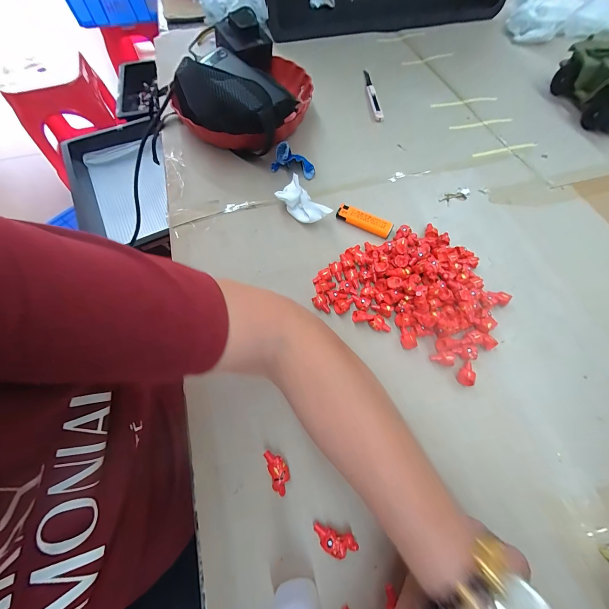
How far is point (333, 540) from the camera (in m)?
0.231
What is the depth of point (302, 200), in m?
0.367
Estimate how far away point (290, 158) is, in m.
0.420
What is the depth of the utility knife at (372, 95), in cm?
54.2
